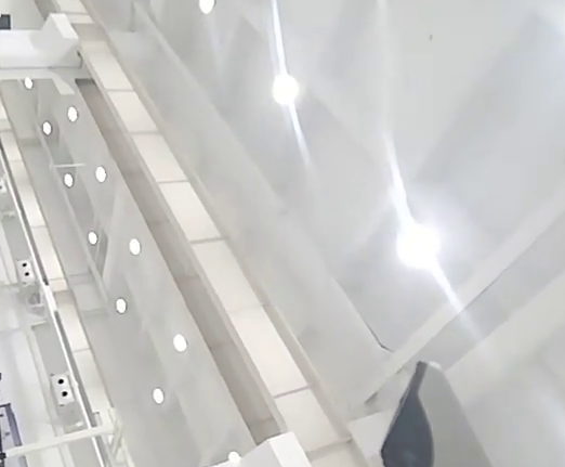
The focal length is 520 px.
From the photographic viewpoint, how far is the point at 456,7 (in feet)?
15.912

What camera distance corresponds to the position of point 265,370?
5.861 m

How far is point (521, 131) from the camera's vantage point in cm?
461.7

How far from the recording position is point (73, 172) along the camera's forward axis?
862.2cm

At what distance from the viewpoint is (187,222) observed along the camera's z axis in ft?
21.938

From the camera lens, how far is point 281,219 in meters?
6.241

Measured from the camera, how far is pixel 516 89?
181.43 inches

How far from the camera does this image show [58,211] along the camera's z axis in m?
8.435
